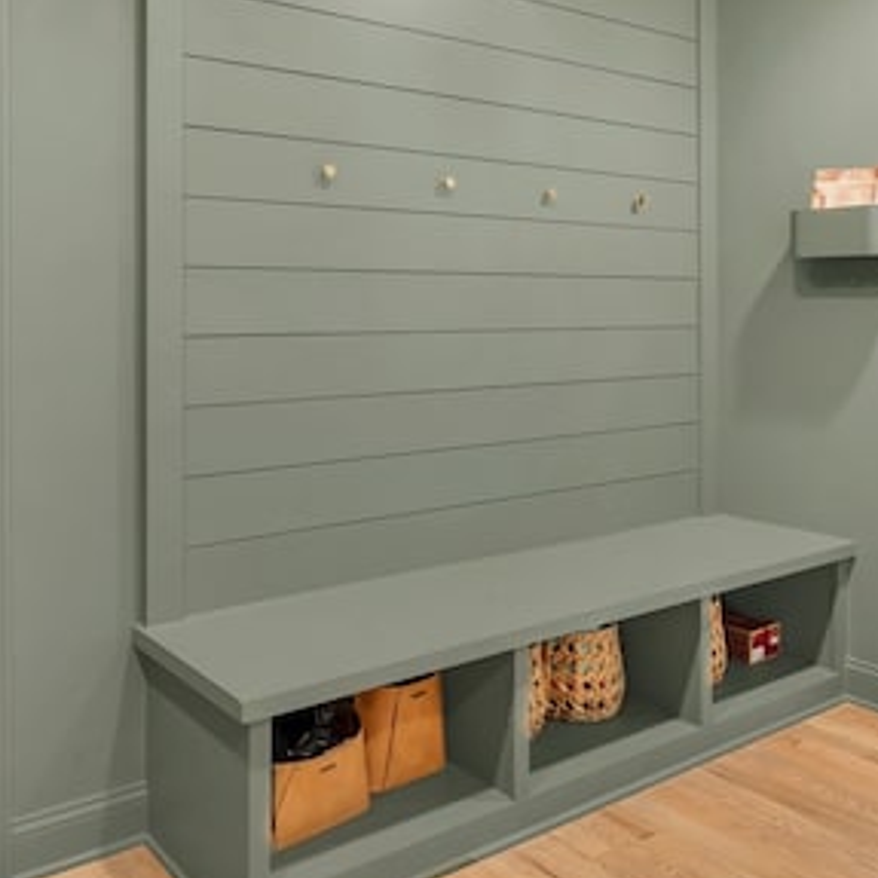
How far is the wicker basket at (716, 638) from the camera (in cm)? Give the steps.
Edges: (716, 599), (719, 686)
Real size ≈ 27.6 cm
Apparent size = √((719 - 716)² + (686 - 599)²) = 87 px
Focal length ≈ 970 px
Distance from the camera = focal length · real size / apparent size = 970 · 27.6 / 87 = 307.7 cm
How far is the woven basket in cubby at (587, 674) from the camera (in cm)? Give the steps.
Edges: (587, 630), (587, 724)
Real size ≈ 27.1 cm
Apparent size = 724 - 630 = 94 px
Distance from the camera = focal length · real size / apparent size = 970 · 27.1 / 94 = 279.6 cm
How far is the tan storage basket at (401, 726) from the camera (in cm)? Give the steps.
Edges: (396, 683), (412, 784)
Real size ≈ 25.8 cm
Apparent size = √((412 - 396)² + (784 - 683)²) = 102 px
Distance from the camera = focal length · real size / apparent size = 970 · 25.8 / 102 = 245.4 cm
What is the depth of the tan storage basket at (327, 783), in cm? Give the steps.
Edges: (361, 732), (274, 848)
Real size ≈ 33.6 cm
Apparent size = √((361 - 274)² + (848 - 732)²) = 145 px
Distance from the camera = focal length · real size / apparent size = 970 · 33.6 / 145 = 224.8 cm
